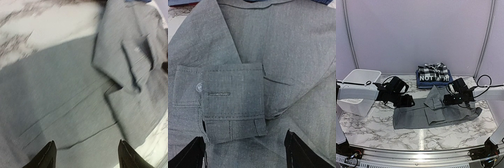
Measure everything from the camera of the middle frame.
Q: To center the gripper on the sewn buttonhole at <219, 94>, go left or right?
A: The answer is left.
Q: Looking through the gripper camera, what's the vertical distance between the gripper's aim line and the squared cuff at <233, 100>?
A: That's 20 mm up, gripper frame.
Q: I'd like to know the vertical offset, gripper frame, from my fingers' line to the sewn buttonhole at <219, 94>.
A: Target offset 26 mm up.
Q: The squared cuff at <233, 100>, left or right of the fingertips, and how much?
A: Probably 8 mm left.
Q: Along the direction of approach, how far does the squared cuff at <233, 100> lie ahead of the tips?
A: 36 mm more.
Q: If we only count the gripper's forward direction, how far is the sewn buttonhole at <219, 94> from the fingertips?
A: The sewn buttonhole at <219, 94>: 37 mm.
